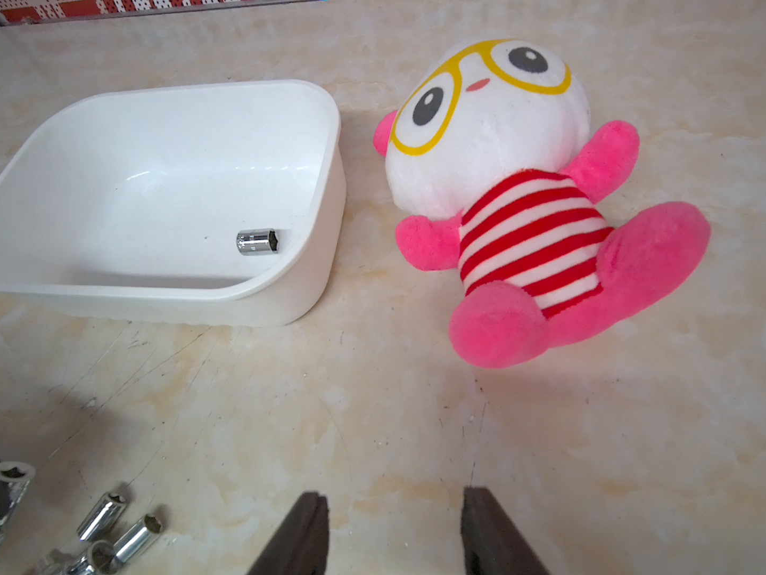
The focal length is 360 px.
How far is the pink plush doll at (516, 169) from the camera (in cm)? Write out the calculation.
Actual size ~ 16.6 cm
Edge pixels: (453, 54), (605, 329)
Size in pixels = sqrt((605 - 453)**2 + (329 - 54)**2) = 314 px
Depth = focal length * actual size / size in pixels = 360 * 16.6 / 314 = 19.0 cm
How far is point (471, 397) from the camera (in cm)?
21.1
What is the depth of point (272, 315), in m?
0.22
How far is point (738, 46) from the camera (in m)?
0.30
